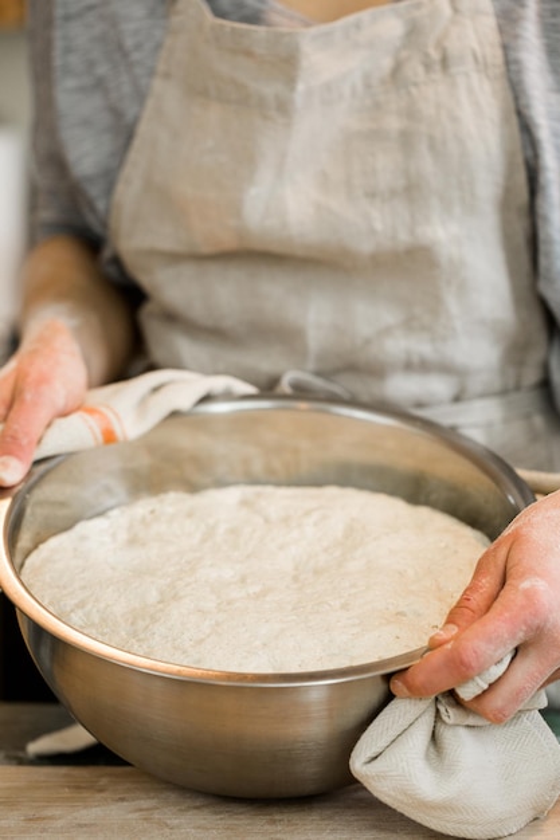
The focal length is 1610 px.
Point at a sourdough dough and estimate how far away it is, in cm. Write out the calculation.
Position in the image: (259, 574)
Endpoints: (26, 579), (473, 566)
Size in the image = √((473 − 26)² + (579 − 566)²) = 447 px
Real size ≈ 25.5 cm
Distance from the camera = focal length × real size ÷ size in the image = 1610 × 25.5 ÷ 447 = 91.8 cm
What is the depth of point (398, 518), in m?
0.990
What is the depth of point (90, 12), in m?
1.141
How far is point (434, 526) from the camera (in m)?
0.980
